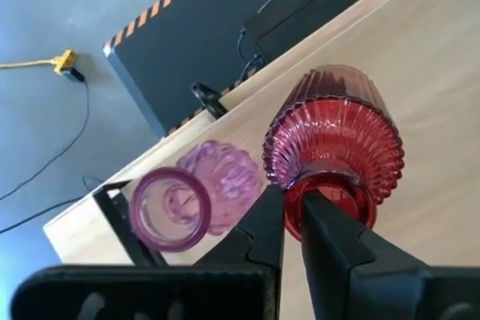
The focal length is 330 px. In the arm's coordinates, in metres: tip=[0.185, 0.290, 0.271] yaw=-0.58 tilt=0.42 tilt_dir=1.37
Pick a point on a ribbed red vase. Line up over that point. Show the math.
Ribbed red vase: pixel (333, 152)
Spot straight below the gripper: (309, 178)
Error right in the picture ≈ 0.013 m
Error up in the picture ≈ 0.017 m
Picture right, in the arm's axes = (cos(yaw), sin(yaw)) = (cos(-0.58), sin(-0.58)) = (0.836, -0.548)
Picture up, in the arm's axes = (-sin(yaw), cos(yaw)) = (0.548, 0.836)
Move = error right × picture right + error up × picture up = 0.013 × (0.836, -0.548) + 0.017 × (0.548, 0.836) = (0.020, 0.007) m
Goal = tip + move = (0.185, 0.290) + (0.020, 0.007) = (0.205, 0.297) m
Length of the move = √(0.020² + 0.007²) = 0.021 m
Lined up before moving (within 0.02 m)? 0.021 ≥ 0.02, so no
